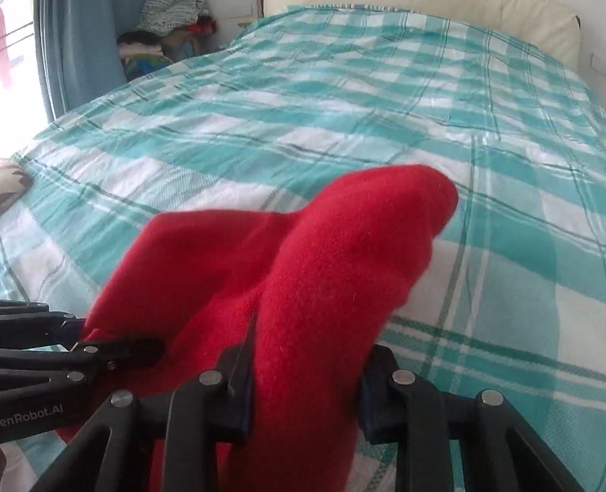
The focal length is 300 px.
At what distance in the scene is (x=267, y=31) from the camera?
1.152 m

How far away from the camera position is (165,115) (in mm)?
541

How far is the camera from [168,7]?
1.413 m

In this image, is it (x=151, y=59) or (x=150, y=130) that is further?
(x=151, y=59)

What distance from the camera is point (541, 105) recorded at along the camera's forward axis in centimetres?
58.7

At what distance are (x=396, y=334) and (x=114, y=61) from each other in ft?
6.641

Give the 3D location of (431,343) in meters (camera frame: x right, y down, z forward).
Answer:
(0.082, 0.062, 0.170)

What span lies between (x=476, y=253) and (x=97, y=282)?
0.330 m

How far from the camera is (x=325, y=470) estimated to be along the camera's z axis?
65 millimetres

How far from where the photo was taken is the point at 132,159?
1.257 ft

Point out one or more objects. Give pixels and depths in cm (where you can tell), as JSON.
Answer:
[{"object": "red garment", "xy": [325, 270], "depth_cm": 9.4}, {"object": "blue curtain", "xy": [98, 0]}]

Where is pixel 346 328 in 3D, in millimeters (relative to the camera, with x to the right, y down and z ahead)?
(13, 24, 85)

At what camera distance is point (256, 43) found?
1102 millimetres

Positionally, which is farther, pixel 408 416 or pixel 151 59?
pixel 151 59

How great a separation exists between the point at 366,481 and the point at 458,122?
550 millimetres

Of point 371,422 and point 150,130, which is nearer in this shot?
point 371,422

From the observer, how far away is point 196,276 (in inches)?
6.29

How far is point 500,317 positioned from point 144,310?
0.747ft
